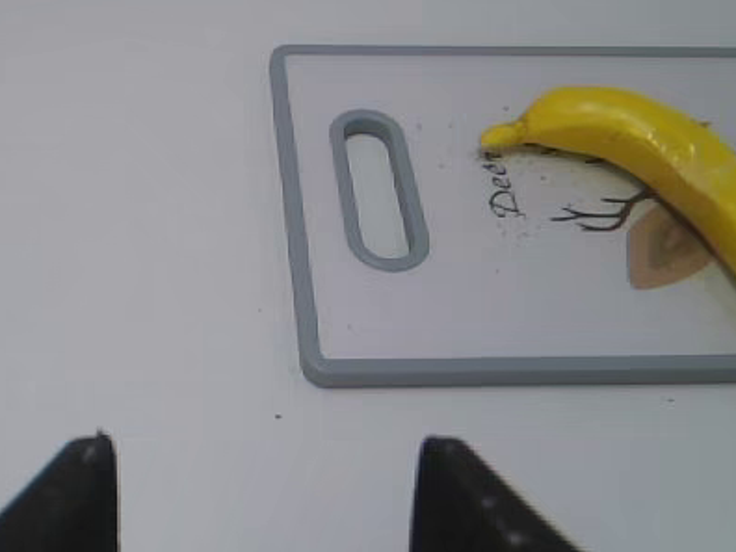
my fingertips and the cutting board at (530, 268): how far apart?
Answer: 34.2 centimetres in a straight line.
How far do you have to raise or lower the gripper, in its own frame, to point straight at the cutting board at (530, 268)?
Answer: The gripper should go 8.1 centimetres down.
